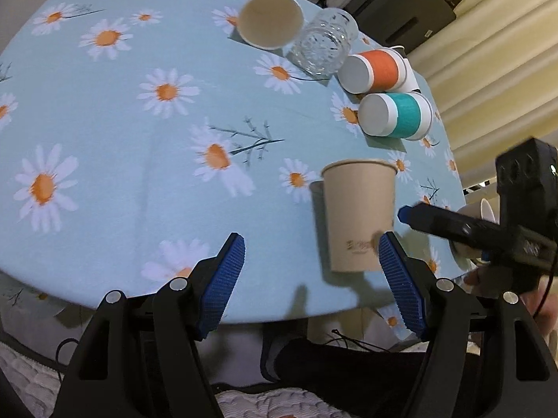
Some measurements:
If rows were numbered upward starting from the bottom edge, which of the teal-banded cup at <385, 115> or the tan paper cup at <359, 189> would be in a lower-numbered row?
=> the tan paper cup
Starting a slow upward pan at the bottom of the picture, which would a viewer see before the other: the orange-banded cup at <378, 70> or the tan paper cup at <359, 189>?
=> the tan paper cup
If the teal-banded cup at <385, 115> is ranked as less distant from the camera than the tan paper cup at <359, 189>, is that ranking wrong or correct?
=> wrong
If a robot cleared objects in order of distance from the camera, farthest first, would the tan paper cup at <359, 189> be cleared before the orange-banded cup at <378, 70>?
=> no
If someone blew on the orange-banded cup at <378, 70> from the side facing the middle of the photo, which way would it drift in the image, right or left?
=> right
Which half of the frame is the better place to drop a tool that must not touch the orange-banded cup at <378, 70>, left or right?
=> left
